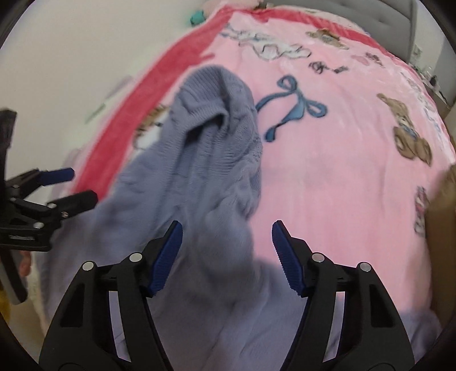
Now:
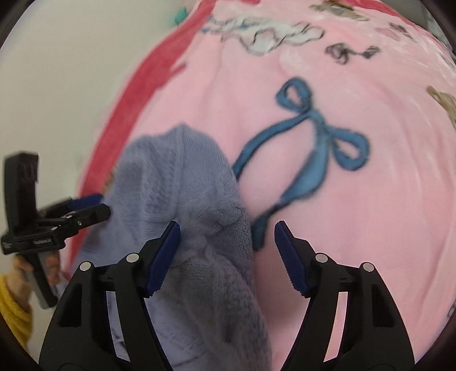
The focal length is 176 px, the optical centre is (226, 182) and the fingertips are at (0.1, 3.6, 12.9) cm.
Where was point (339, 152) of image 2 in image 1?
[310, 109]
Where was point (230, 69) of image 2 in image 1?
[248, 64]
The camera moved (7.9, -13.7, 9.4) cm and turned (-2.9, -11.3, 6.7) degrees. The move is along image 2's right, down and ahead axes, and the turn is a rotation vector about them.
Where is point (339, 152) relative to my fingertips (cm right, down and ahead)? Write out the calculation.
Match in image 1: (310, 109)
Lens distortion: too large to triangulate
Depth by eye ≈ 13.7 cm
Right of the camera ≈ 10.4 cm
Down from the camera ≈ -2.8 cm
From the fingertips = (right, down, depth) - fingertips = (10.4, -2.8, 13.7) - (0.1, 3.6, 12.9) = (10.3, -6.4, 0.8) cm
Would the fingertips close on that exact spot? no
